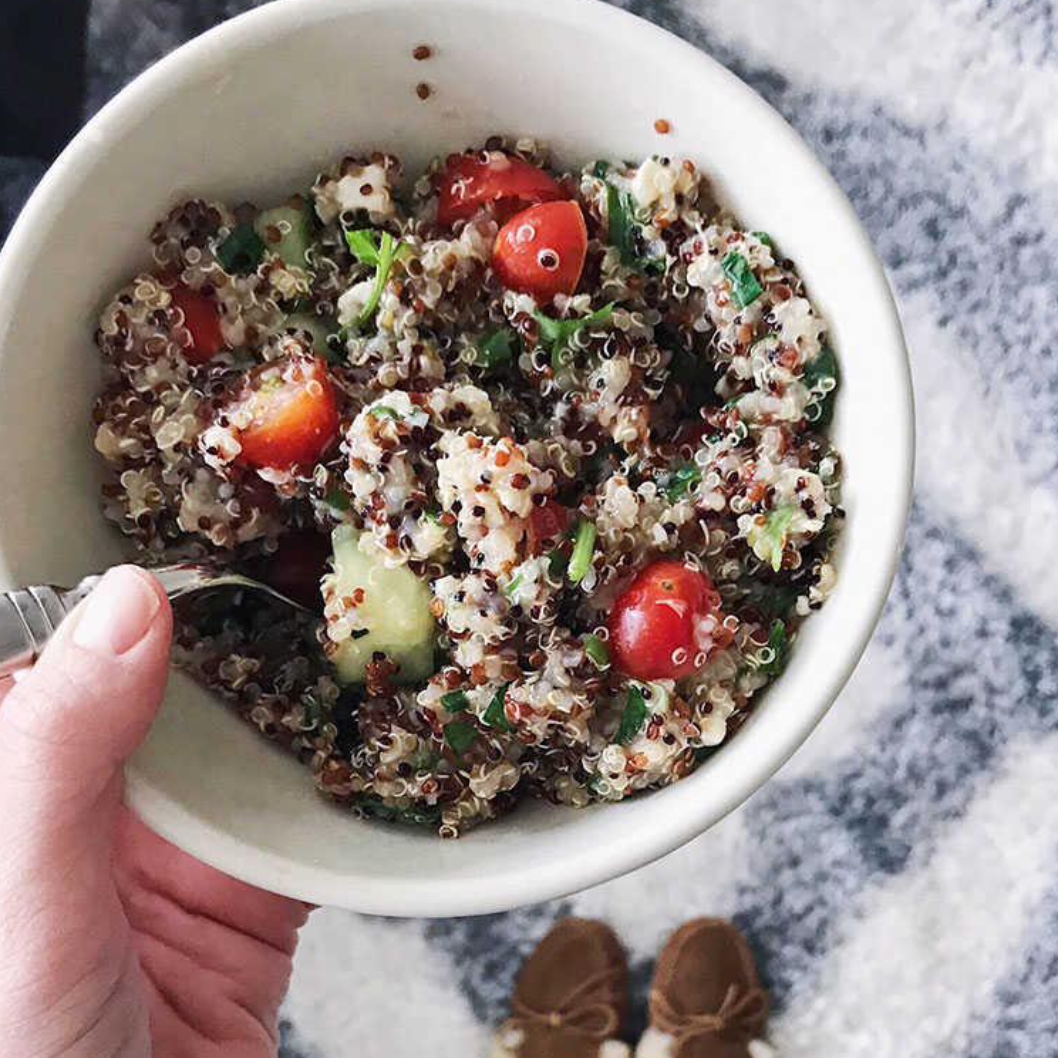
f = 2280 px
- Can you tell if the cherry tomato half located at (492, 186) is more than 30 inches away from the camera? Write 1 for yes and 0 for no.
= 0
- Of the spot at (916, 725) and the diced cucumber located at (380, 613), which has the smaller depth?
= diced cucumber located at (380, 613)
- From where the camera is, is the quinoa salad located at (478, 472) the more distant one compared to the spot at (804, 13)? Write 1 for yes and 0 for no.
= 0
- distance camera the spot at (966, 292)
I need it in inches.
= 22.9
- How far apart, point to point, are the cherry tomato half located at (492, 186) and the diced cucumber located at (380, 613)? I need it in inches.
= 3.0
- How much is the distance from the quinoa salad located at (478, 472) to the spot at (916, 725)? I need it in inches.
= 9.4
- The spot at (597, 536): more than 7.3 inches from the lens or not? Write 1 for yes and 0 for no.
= 1
